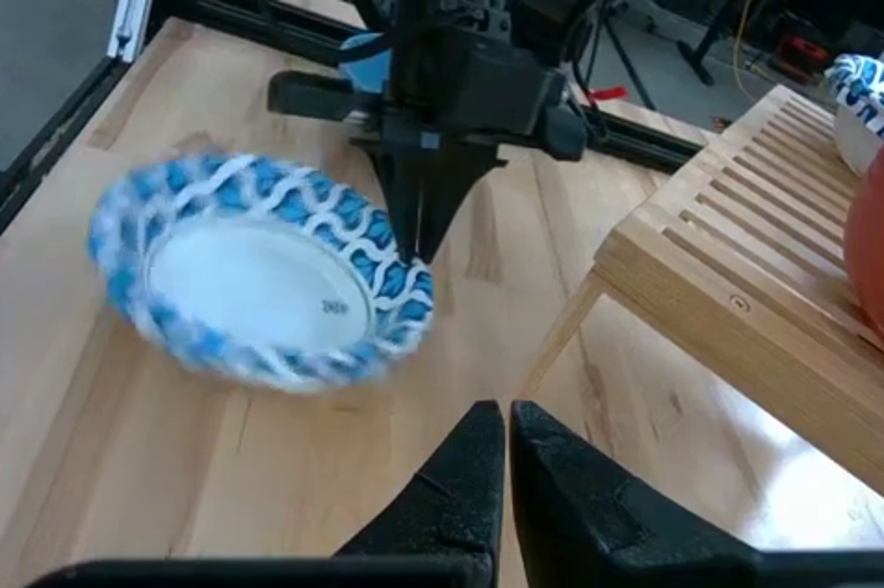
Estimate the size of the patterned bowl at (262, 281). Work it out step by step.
True size: about 18.1 cm
Edges: (92, 228), (431, 313)
Size in the image = sqrt((431 - 92)^2 + (313 - 228)^2) = 349 px
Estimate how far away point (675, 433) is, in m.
0.421
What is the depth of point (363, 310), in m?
0.375
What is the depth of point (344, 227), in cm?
38.9
